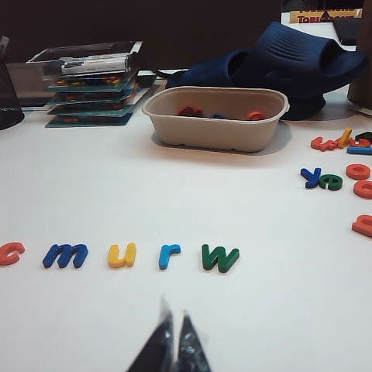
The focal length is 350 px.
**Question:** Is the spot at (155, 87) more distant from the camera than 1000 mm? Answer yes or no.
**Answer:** No

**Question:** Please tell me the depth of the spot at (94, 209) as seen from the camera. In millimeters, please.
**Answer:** 374 mm

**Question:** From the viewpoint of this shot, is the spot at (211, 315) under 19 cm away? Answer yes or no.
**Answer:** No

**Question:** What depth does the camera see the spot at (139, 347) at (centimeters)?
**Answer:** 23.8 cm

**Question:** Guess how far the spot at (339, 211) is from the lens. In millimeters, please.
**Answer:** 329 mm

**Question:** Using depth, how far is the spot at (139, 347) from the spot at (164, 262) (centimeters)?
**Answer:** 7.2 cm

